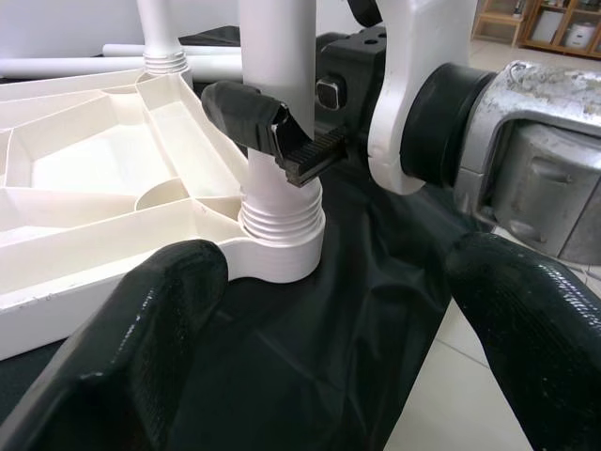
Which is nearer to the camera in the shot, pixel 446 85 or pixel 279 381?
pixel 446 85

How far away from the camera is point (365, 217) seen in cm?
26.9

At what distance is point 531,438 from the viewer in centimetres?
6.8

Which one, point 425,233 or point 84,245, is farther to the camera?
point 425,233

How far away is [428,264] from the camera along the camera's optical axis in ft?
0.786

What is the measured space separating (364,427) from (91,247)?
0.170m

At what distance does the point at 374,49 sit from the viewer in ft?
0.482

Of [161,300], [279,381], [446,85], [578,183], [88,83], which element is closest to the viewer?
[161,300]

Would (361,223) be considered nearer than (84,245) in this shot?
No

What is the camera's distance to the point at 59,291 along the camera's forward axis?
17.7 centimetres

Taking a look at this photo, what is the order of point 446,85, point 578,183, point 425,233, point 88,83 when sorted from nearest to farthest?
point 578,183 → point 446,85 → point 425,233 → point 88,83

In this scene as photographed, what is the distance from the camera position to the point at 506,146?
11.9cm

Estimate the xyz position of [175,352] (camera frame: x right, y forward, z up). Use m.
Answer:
(-0.024, 0.070, -0.024)

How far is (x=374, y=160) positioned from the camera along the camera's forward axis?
0.485ft

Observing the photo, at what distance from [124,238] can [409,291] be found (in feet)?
0.552

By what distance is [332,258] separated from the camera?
0.240 meters

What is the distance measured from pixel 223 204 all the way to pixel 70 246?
89 millimetres

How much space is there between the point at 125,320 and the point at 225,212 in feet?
0.628

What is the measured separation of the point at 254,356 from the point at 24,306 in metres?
0.108

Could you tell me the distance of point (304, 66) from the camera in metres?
0.165

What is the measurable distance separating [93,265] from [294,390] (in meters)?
0.130

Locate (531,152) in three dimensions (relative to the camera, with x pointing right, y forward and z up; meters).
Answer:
(0.067, 0.111, 0.021)

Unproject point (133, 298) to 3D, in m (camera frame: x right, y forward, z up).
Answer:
(-0.029, 0.065, -0.013)
